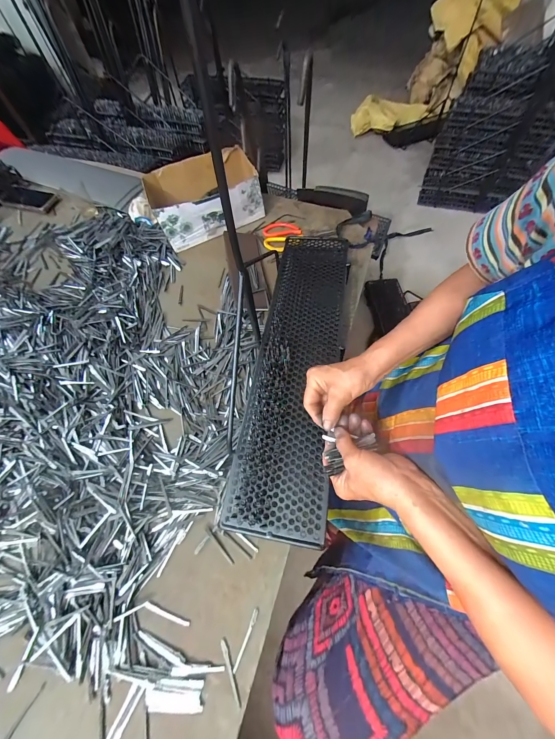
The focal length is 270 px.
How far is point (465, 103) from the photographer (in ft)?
3.576

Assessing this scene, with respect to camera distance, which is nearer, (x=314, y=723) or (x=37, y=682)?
(x=314, y=723)

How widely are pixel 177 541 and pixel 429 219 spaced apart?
177.1cm

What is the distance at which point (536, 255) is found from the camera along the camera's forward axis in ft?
0.694

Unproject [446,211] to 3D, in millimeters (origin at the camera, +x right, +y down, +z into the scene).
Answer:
(900, -846, 1399)

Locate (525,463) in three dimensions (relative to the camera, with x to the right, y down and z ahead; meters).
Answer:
(0.172, 0.065, 0.184)

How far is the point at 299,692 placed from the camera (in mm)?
320

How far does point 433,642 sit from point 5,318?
0.952 meters

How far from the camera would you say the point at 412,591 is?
333 mm

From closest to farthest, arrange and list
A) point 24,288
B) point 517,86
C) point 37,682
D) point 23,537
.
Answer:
point 37,682 < point 23,537 < point 24,288 < point 517,86

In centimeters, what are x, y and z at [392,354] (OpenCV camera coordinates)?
(14.7, -2.0, 34.1)

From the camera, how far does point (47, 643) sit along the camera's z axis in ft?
1.223

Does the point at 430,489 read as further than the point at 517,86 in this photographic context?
No

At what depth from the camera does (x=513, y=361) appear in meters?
0.203

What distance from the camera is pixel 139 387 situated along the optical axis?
1.804ft

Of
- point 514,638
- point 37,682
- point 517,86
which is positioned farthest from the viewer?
point 517,86

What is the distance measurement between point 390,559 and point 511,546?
20.0 centimetres

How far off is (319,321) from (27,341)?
619mm

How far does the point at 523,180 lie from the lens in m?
1.258

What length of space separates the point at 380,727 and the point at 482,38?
2.263 m

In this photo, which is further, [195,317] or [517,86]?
[517,86]

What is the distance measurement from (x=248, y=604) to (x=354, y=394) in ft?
1.090

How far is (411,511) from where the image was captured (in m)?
0.270
